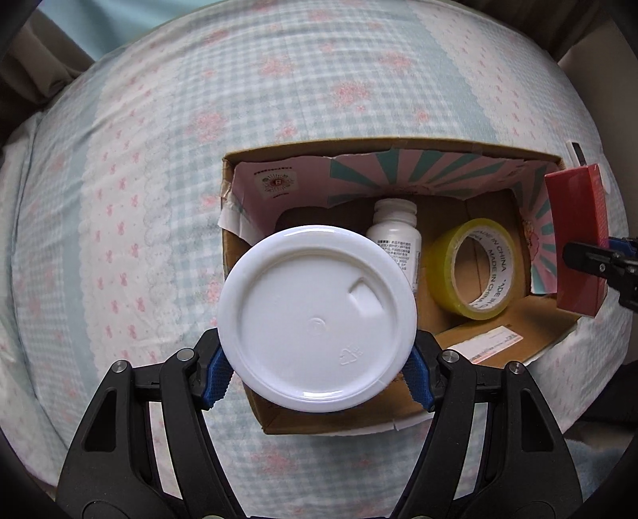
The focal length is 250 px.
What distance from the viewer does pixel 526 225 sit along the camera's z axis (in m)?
0.216

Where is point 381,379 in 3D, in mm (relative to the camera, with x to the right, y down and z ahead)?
(21, 45, 72)

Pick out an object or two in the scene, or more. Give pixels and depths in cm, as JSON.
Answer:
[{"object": "yellow tape roll", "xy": [471, 270], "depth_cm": 22.3}, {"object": "white-lidded jar", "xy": [318, 318], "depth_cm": 7.5}, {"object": "cardboard box", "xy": [282, 417], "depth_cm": 12.5}, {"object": "bedspread", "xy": [140, 200], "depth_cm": 22.8}]

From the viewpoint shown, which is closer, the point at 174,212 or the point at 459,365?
the point at 459,365

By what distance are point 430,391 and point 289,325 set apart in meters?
0.051

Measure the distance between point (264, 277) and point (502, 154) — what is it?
0.643 ft

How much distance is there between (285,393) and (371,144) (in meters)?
0.140

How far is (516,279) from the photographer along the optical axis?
220mm

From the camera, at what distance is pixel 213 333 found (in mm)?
89

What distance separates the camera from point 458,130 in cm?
24.6

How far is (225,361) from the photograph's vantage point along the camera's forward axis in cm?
8.3

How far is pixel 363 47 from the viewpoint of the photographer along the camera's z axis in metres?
0.263

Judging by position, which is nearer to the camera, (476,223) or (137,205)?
(476,223)

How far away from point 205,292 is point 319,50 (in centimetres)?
33.5

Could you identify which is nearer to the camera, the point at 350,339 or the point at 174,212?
the point at 350,339

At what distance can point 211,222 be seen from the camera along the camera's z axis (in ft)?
0.739

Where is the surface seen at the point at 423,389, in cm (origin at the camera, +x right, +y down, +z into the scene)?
(3.5, 4.7, 6.5)

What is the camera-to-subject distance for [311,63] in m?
0.256
